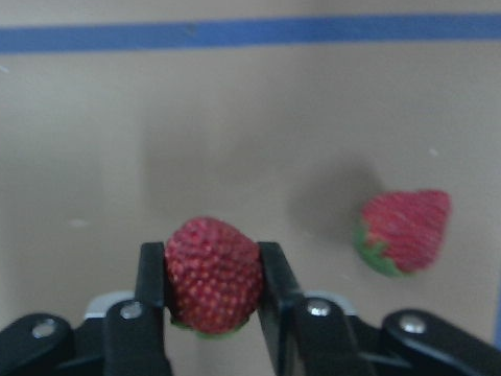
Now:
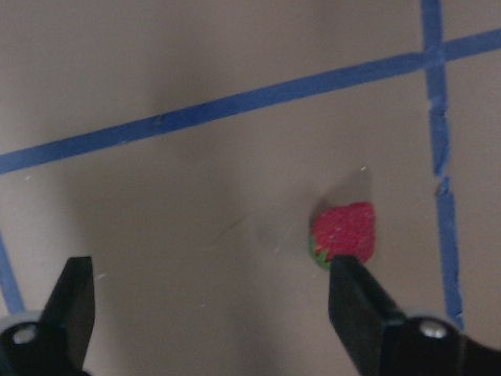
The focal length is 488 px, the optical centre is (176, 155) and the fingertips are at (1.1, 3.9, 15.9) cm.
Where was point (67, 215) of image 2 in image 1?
[48, 131]
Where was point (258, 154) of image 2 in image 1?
[309, 103]
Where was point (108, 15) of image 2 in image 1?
out of view
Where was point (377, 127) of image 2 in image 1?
[461, 101]
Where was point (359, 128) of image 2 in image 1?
[440, 98]
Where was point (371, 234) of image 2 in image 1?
[440, 233]
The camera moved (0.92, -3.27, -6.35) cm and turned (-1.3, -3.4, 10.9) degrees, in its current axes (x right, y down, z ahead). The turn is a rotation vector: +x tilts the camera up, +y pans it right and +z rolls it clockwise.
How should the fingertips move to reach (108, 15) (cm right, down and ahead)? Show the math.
Same point in image 1: out of view, so can't triangulate
Depth by eye: about 23.3 cm
Right of the camera = (x - centre x) * depth / focal length = (108 - 176) * 23.3 / 488 = -3.2 cm
Down from the camera = (y - centre y) * depth / focal length = (15 - 155) * 23.3 / 488 = -6.7 cm
Offset = (right, down, depth) - fingertips = (-3.2, -6.7, 23.3) - (1.1, 3.9, 15.9) = (-4.3, -10.6, 7.4) cm
Between the fingers? no
